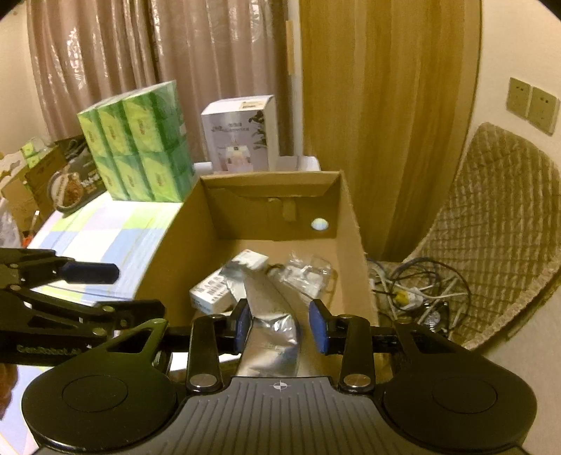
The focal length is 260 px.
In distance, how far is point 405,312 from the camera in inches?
24.46

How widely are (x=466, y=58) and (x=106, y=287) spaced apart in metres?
0.99

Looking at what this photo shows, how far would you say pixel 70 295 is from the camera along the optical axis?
37.4cm

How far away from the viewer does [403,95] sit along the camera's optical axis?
1.778ft

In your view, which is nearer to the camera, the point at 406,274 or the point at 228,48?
the point at 406,274

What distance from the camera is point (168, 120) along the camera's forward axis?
444 mm

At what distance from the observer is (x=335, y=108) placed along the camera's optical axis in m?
0.58

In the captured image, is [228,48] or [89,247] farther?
[228,48]

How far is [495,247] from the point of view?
0.45 m

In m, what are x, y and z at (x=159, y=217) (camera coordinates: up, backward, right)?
(0.055, -0.524, -0.259)

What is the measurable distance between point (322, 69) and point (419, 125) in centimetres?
30.8

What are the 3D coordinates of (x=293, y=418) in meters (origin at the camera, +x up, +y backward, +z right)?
(-0.036, -0.046, 0.003)

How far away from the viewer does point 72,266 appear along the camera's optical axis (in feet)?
0.53

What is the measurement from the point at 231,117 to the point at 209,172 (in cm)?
20.3

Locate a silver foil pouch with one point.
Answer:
(269, 332)

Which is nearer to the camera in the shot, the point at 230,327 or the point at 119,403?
the point at 119,403

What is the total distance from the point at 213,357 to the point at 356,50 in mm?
663

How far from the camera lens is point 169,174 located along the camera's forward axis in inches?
19.99
